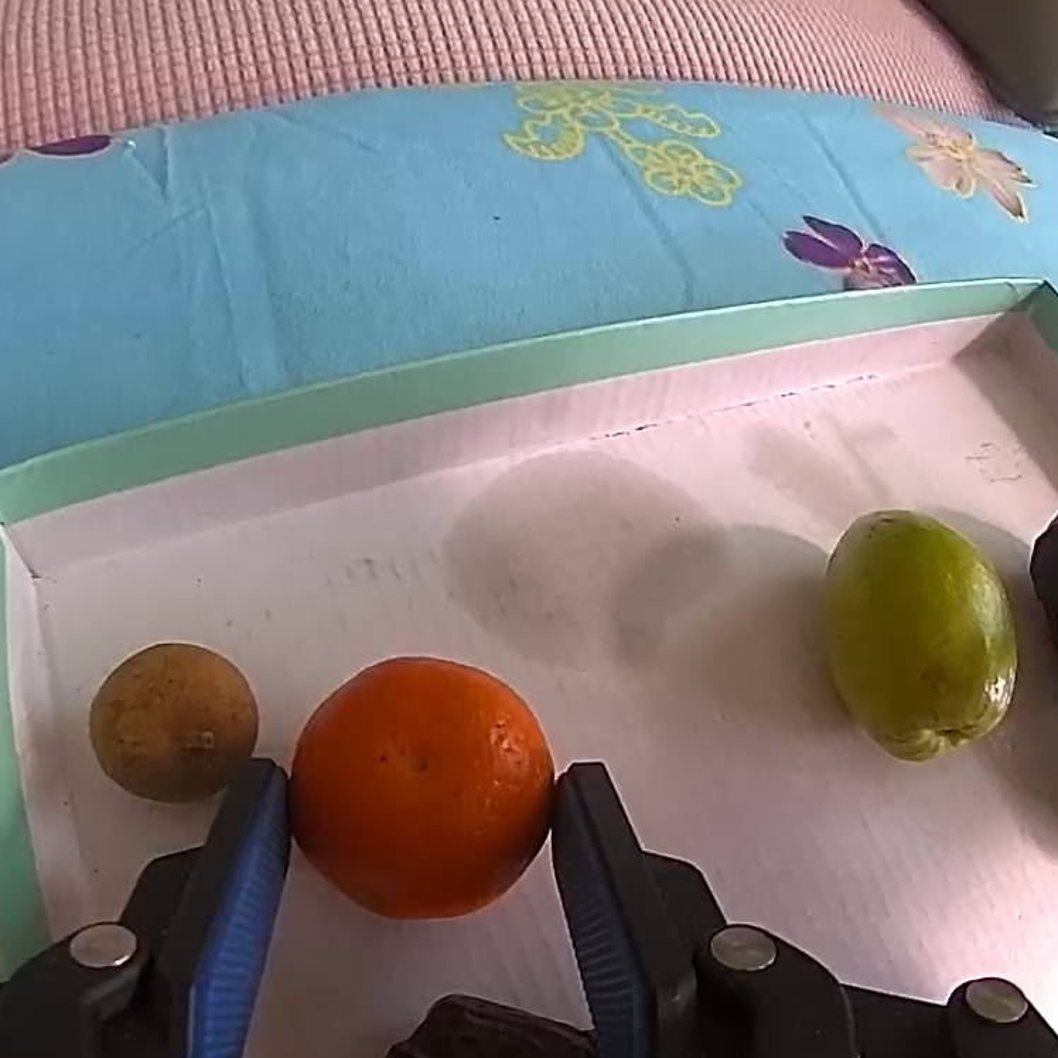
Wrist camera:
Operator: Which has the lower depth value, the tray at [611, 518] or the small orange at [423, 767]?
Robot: small orange
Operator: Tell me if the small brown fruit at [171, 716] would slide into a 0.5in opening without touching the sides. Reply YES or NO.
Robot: NO
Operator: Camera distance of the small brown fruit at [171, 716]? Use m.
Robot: 0.124
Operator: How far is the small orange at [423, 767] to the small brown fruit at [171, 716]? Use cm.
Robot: 4.0
